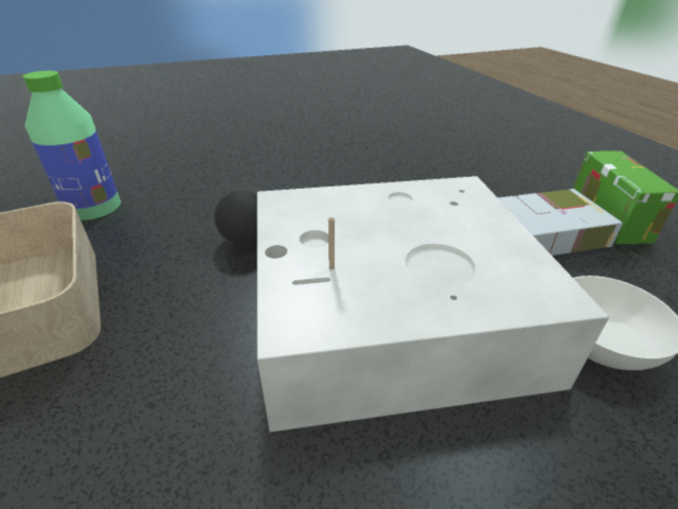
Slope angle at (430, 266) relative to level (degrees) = 0
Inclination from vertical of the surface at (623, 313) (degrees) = 41
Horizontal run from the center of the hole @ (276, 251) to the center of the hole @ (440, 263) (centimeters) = 11.9
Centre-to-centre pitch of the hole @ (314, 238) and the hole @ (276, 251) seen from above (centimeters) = 3.3
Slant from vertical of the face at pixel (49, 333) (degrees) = 0
